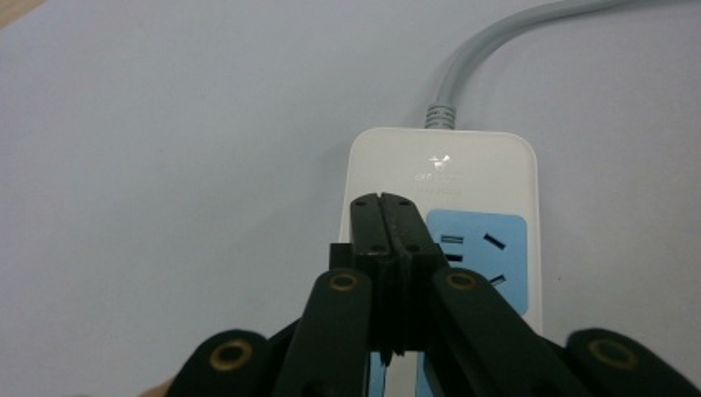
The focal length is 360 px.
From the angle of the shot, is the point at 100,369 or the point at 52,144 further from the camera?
the point at 52,144

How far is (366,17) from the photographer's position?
0.655 ft

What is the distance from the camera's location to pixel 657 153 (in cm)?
15.5

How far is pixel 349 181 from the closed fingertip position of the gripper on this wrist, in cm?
3.1

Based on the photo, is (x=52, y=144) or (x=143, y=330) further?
(x=52, y=144)

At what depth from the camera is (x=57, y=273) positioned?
0.178m

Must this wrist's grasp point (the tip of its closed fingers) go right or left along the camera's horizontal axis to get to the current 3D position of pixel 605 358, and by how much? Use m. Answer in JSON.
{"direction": "right", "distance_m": 0.030}

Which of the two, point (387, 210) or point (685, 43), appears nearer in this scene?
point (387, 210)

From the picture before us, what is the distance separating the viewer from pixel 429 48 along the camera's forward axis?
18.7cm

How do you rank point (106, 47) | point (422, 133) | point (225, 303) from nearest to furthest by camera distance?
point (422, 133), point (225, 303), point (106, 47)

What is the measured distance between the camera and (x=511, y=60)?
7.03 inches

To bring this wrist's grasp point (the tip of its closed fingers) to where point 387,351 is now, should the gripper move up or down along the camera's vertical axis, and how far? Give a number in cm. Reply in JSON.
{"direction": "down", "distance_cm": 2.6}

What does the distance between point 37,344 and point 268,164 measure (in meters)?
0.138

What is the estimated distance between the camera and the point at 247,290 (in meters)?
0.162

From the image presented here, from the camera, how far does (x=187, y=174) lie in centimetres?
18.5

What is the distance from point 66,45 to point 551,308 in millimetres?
310

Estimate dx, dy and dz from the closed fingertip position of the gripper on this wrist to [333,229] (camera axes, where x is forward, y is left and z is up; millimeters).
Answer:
(52, 18, -6)

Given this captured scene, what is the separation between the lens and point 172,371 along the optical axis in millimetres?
155

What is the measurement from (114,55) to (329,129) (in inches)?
5.92

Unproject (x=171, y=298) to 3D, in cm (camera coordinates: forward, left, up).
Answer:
(16.6, 8.3, -4.6)

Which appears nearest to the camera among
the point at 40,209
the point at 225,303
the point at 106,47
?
the point at 225,303

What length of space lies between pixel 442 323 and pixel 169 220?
6.11 inches

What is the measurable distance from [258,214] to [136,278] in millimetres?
67

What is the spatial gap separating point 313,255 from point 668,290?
0.143 m

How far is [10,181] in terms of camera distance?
20.1 centimetres

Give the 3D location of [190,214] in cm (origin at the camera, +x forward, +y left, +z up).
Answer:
(17.8, 7.9, -0.8)

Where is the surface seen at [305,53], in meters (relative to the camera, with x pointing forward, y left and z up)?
(0.198, 0.025, 0.080)
